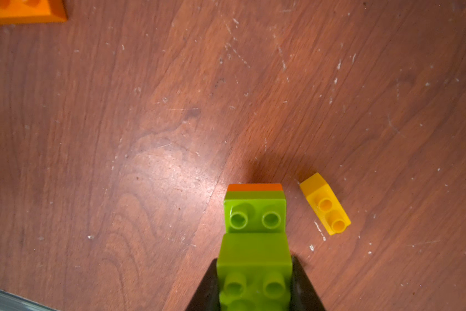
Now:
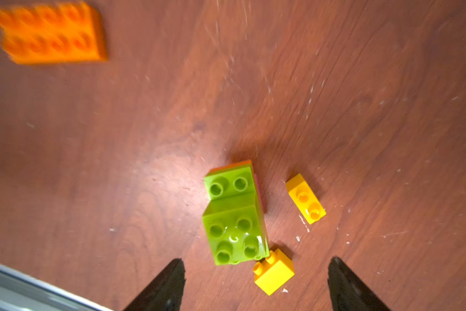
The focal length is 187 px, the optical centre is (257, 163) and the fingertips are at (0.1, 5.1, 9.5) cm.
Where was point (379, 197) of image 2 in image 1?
[412, 201]
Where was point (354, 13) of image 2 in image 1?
out of view
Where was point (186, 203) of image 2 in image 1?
[179, 207]
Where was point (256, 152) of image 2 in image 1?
[265, 146]
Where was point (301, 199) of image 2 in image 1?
[321, 207]
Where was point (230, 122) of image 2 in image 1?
[232, 107]
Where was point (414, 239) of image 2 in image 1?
[447, 248]
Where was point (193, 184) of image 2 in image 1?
[187, 184]
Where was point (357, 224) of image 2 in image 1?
[382, 232]
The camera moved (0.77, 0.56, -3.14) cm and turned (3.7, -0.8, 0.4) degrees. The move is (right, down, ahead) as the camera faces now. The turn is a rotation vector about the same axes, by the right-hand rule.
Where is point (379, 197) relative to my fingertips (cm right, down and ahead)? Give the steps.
Same point in image 1: (412, 201)
Lens distortion: small
With the camera's turn undone = (412, 201) rotated by (-3.7, 0.8, -0.4) degrees = (419, 213)
Disparity in x = 419 - 379 = 40 px
Pixels from centre = 419 - 257 = 162 px
Depth = (focal length · move right - pixels from centre · move ahead) / disparity = (187 · 0.77 - 162 · (-3.14)) / 40 = (143.99 - (-508.68)) / 40 = 652.67 / 40 = 16.3 cm
Right of the camera ≈ 10.7 cm
Down from the camera ≈ 2.8 cm
Offset = (right, down, depth) - fingertips = (10.7, 2.8, 16.3) - (0.1, 5.1, 9.5) = (10.6, -2.3, 6.8) cm
If I closed now, would that point be between the fingertips? no
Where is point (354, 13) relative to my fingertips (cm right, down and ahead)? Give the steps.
Same point in image 1: out of view, so can't triangulate
Depth ≈ 13.4 cm
Right of the camera ≈ 7.0 cm
Down from the camera ≈ -10.0 cm
Offset = (right, down, depth) - fingertips = (7.0, -10.0, 13.4) - (0.1, 5.1, 9.5) = (6.9, -15.1, 3.9) cm
If I closed now, would that point be between the fingertips? no
